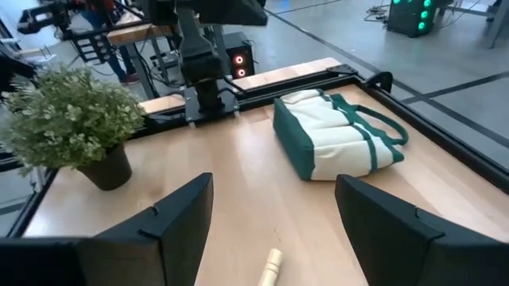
- the wooden tool handle located at [271, 270] along-axis offset from fingertips: 0.133 m.
- the wooden tool handle located at [271, 270] offset above or below gripper aim (wrist camera): Down 0.192 m.
